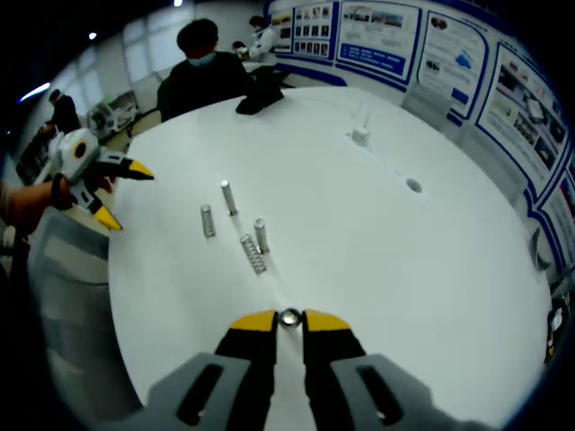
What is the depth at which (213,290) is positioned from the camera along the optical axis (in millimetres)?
204

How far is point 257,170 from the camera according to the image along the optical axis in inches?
13.19

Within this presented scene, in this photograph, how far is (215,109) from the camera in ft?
1.797

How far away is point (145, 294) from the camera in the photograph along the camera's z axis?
188mm

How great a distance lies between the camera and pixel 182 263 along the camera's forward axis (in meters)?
0.221

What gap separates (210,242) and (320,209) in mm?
166

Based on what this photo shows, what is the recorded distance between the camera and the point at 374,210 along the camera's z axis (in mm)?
286

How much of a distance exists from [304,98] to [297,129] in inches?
11.97

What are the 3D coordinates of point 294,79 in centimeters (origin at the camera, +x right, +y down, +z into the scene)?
(7.2, -279.7, 292.8)

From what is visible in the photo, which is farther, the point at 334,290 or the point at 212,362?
the point at 334,290

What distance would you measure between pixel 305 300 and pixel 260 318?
12.6cm

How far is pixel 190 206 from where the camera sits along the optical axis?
0.280 metres

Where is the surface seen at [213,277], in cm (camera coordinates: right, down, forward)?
(-9.6, 6.8, 21.4)

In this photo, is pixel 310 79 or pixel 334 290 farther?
pixel 310 79

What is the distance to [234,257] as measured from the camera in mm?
232

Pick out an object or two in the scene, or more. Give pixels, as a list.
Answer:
- seated person [207, 67]

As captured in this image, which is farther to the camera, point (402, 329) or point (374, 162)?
point (374, 162)

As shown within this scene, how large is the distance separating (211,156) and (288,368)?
0.398 metres
